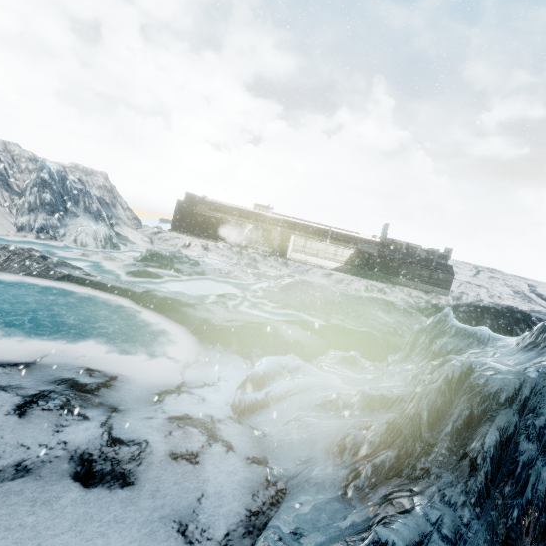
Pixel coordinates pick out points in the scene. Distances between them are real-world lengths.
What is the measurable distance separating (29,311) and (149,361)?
542 centimetres

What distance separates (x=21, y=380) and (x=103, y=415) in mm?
2217

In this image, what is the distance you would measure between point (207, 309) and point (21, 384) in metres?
7.78

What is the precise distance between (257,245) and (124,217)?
16.9 m

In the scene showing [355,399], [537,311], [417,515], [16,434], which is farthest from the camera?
[537,311]

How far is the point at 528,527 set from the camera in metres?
3.27

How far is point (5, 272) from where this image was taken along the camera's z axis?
46.6ft

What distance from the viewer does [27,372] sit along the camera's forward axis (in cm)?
759

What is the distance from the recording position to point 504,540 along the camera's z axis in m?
3.31

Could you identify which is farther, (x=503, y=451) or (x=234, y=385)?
(x=234, y=385)

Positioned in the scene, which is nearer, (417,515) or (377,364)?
(417,515)

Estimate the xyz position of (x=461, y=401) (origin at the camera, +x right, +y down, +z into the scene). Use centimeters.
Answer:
(268, 181, 443)

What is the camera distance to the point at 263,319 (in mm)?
14947

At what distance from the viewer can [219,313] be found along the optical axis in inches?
559

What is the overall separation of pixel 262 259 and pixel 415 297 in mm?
16071

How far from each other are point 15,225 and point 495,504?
93.0ft

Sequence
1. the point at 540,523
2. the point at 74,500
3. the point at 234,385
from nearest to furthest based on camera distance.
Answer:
the point at 540,523
the point at 74,500
the point at 234,385

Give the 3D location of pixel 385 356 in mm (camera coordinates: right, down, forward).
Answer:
(4371, 3211, 12224)

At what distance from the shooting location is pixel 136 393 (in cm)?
777

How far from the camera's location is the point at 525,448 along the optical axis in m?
3.69

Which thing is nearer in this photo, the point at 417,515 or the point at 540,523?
the point at 540,523

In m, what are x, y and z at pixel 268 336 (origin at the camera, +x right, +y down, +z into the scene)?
(-0.12, 2.31, 11.80)

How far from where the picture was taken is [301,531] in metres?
4.62
